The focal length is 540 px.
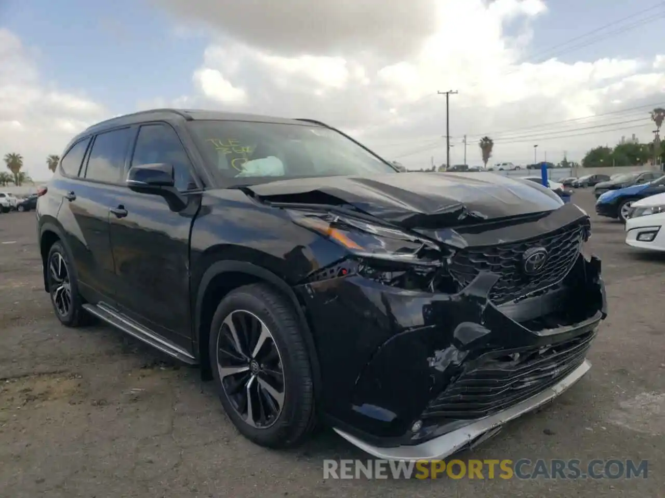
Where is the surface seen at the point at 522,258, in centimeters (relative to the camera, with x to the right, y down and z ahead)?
(86, 4, 244)

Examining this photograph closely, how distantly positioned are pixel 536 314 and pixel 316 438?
4.13ft

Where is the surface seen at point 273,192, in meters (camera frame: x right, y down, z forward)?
(-0.30, -0.29, 2.71)

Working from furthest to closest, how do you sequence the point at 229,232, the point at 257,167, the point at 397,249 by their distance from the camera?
1. the point at 257,167
2. the point at 229,232
3. the point at 397,249

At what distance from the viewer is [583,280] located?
2.80 metres

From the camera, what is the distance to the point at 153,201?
3.37m

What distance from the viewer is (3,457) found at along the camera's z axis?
2.70 meters

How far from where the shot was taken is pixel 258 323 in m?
2.60

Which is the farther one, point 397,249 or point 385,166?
point 385,166

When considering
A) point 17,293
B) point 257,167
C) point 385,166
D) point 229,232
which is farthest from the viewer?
point 17,293

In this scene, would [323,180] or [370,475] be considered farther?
[323,180]

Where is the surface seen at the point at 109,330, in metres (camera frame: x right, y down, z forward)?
(-2.01, 0.74, 4.87)

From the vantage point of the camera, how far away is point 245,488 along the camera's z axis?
2383 millimetres

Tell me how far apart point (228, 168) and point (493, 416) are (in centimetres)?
199

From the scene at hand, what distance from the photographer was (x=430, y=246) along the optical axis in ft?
7.39

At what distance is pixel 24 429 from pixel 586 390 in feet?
10.7

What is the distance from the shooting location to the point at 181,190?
3205 mm

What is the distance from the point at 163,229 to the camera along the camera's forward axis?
319cm

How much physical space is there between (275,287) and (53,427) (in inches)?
62.5

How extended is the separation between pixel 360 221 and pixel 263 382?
3.09 feet

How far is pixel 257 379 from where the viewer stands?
2.67 metres

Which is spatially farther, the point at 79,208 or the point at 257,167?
the point at 79,208

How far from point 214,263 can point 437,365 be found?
1279 mm
